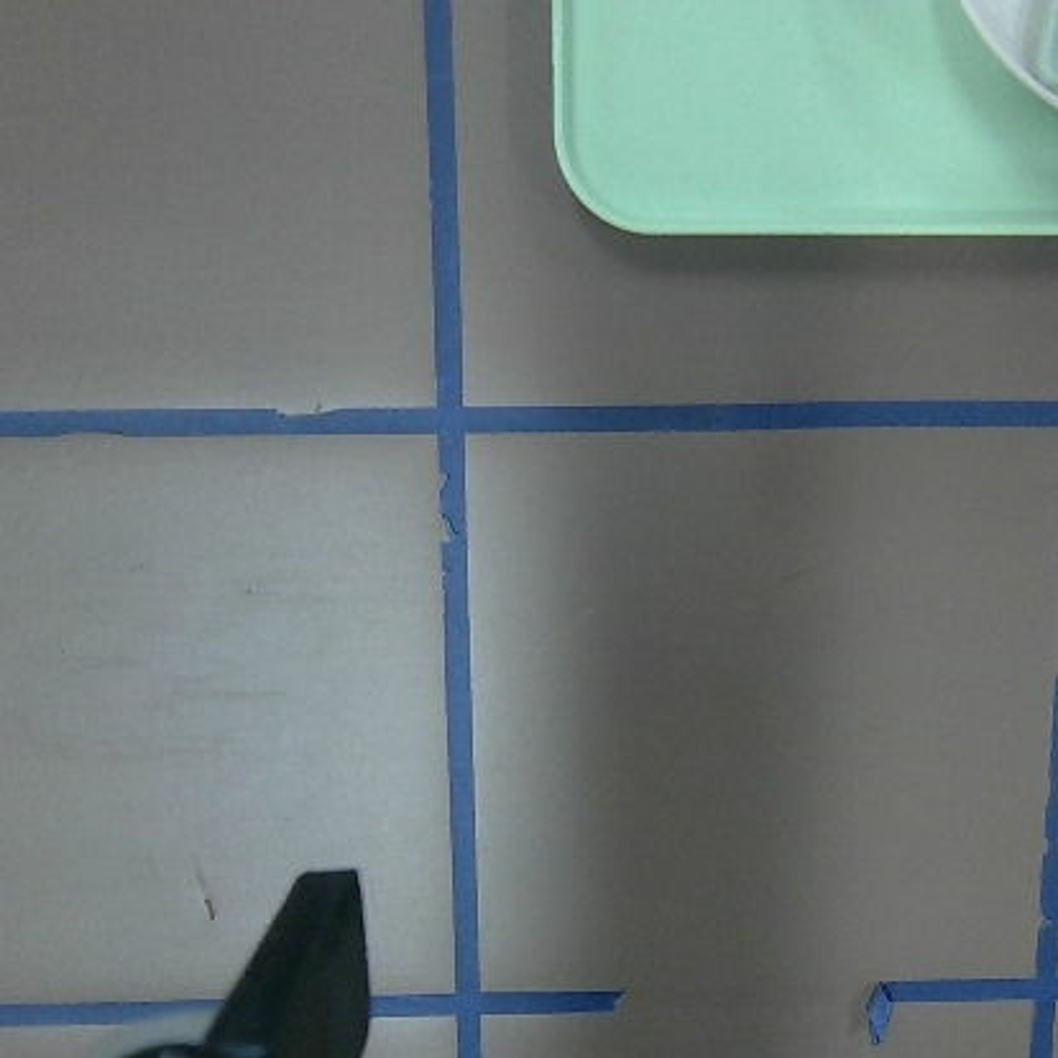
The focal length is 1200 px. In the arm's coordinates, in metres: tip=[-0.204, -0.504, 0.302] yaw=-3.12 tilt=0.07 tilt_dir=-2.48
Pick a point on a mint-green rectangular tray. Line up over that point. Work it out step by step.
Mint-green rectangular tray: at (711, 116)
Spot straight below the gripper: (639, 580)
Offset right in the image ≈ 0.028 m
Offset up in the image ≈ 0.166 m
Image right, in the arm's axes = (cos(yaw), sin(yaw)) = (cos(-3.12), sin(-3.12)) = (-1.000, -0.022)
Image up, in the arm's axes = (-sin(yaw), cos(yaw)) = (0.022, -1.000)
Move = offset right · image right + offset up · image up = 0.028 · (-1.000, -0.022) + 0.166 · (0.022, -1.000) = (-0.024, -0.167) m
Goal = tip + move = (-0.204, -0.504) + (-0.024, -0.167) = (-0.228, -0.671) m
Distance to move = √((-0.024)² + (-0.167)²) = 0.169 m
Lined up to begin with (within 0.02 m)? 0.169 ≥ 0.02, so no
